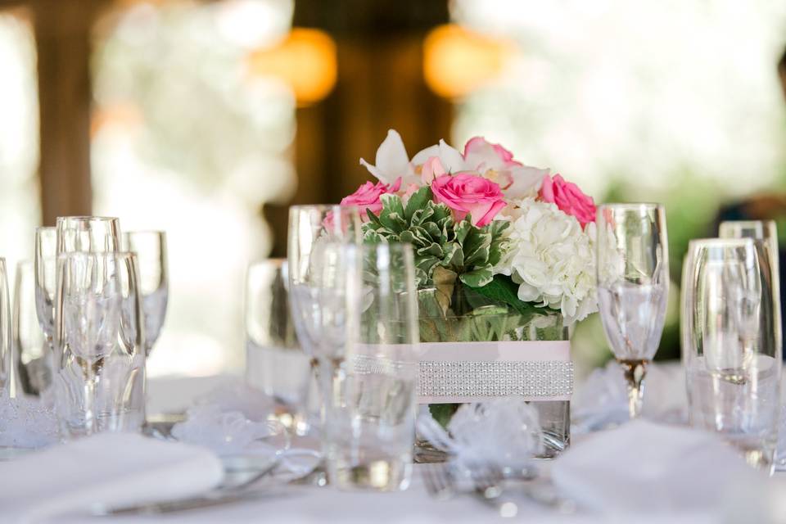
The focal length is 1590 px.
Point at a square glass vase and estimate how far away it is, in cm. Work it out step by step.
Pixel: (491, 327)
Edge pixels: (419, 290), (570, 434)
Span in the image = √((570 − 419)² + (434 − 290)²) = 209 px
True span ≈ 15.6 cm
Distance = focal length × true span / span in the image = 1590 × 15.6 / 209 = 118.7 cm
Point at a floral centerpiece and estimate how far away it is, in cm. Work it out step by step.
Pixel: (484, 255)
Edge pixels: (393, 130), (567, 437)
Span in the image = √((567 − 393)² + (437 − 130)²) = 353 px
True span ≈ 26.5 cm
Distance = focal length × true span / span in the image = 1590 × 26.5 / 353 = 119.4 cm
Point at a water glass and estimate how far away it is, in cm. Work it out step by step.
Pixel: (374, 369)
Edge pixels: (369, 487), (379, 244)
Span in the image = √((379 − 369)² + (487 − 244)²) = 243 px
True span ≈ 15.6 cm
Distance = focal length × true span / span in the image = 1590 × 15.6 / 243 = 102.1 cm
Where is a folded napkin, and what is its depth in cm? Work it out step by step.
Pixel: (651, 469)
Edge pixels: (551, 472), (762, 474)
Span in the image = √((762 − 551)² + (474 − 472)²) = 211 px
True span ≈ 13.1 cm
Distance = focal length × true span / span in the image = 1590 × 13.1 / 211 = 98.7 cm
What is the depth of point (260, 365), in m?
1.522
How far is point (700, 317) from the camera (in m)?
1.084
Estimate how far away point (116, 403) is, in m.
1.118
